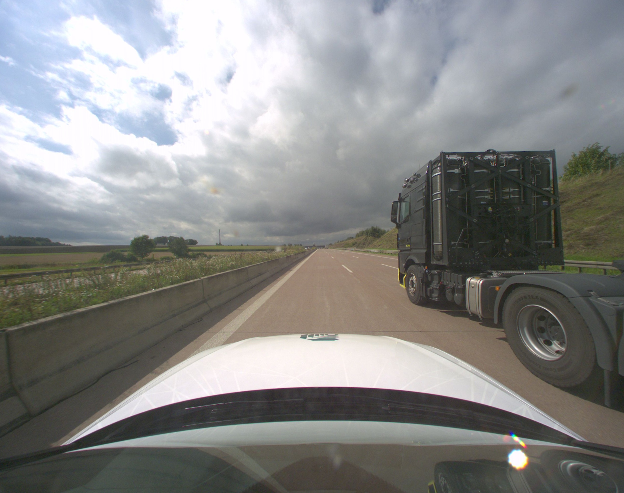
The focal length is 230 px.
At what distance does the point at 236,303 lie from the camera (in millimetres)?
6411

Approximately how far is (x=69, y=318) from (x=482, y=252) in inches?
221

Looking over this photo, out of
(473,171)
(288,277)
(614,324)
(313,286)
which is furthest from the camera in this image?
(288,277)

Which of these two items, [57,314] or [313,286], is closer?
[57,314]

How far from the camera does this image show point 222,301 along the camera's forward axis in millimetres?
6356

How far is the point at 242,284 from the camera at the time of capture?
8.40 m

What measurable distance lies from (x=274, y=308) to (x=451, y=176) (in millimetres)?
4881

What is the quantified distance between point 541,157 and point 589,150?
85 cm

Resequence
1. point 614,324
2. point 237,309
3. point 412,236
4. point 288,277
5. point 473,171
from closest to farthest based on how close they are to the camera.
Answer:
point 614,324
point 473,171
point 237,309
point 412,236
point 288,277

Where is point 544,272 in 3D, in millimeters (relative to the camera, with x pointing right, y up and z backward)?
(4029, -478, -4119)

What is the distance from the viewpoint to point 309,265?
759 inches

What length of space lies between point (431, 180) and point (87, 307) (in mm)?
6384

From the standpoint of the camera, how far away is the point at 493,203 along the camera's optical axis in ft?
12.3

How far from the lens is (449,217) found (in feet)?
14.9

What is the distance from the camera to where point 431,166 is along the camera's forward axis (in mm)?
5202

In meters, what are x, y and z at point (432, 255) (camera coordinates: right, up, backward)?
(2.51, -0.21, -5.03)

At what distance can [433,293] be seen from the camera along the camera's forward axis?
5.06m

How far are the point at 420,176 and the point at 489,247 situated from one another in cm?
267

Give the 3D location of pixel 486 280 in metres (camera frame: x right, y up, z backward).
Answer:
(2.75, -0.57, -3.77)

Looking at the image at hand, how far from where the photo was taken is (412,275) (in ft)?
20.7

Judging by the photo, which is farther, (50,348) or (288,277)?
(288,277)

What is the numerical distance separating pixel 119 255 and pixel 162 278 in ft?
264

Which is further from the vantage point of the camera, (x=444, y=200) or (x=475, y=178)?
(x=444, y=200)
